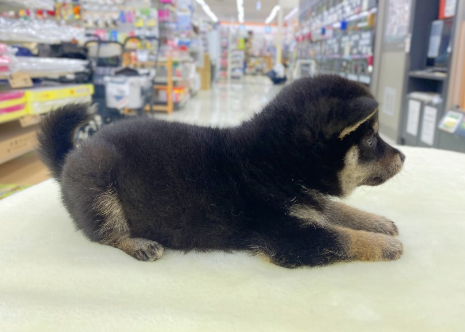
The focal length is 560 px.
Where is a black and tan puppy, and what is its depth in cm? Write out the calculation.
Location: (233, 179)
Edge pixels: (61, 182), (400, 167)
Size in pixels = sqrt((400 - 61)^2 + (182 - 167)^2) = 339 px
Actual size: about 33.0 cm
Depth = focal length * actual size / size in pixels = 560 * 33.0 / 339 = 54.5 cm
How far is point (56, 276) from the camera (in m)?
0.521
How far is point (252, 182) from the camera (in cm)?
54.2
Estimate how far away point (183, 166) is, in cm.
54.6
